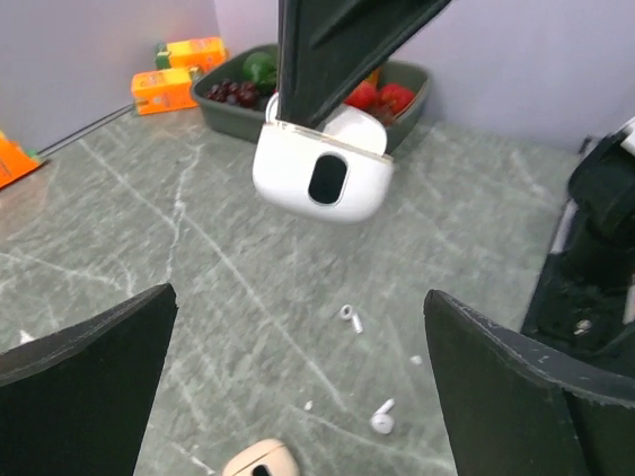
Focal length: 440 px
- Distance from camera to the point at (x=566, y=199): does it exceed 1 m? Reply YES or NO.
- NO
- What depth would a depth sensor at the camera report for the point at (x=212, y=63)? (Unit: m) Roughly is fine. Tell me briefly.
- It's 0.81 m away.
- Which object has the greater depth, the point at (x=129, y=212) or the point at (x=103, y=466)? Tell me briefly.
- The point at (x=129, y=212) is the farther one.
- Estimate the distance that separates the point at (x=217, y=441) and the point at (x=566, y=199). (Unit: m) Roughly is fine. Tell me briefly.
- Looks like 0.50 m.
